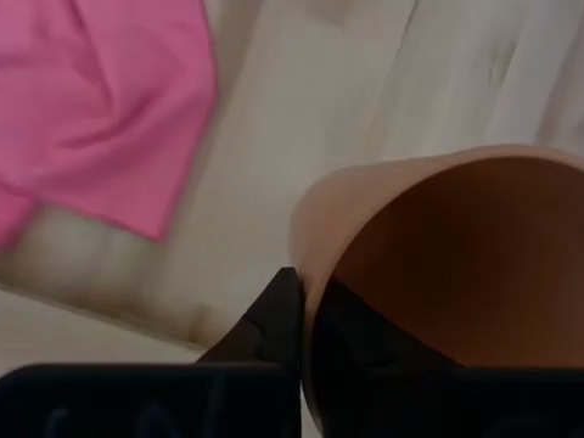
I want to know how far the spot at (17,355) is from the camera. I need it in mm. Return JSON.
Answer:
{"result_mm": 243}
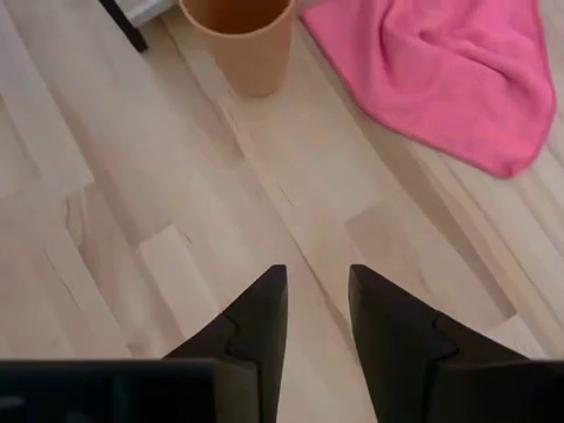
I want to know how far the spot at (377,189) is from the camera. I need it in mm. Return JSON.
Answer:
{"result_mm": 366}
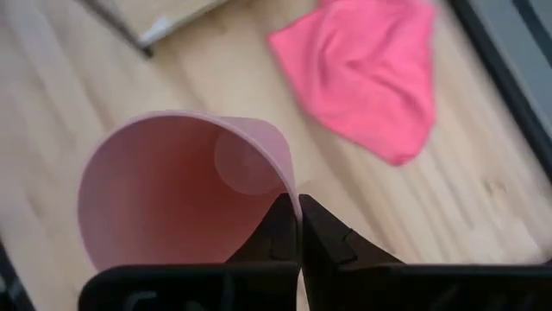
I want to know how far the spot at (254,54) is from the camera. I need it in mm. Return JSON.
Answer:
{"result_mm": 405}
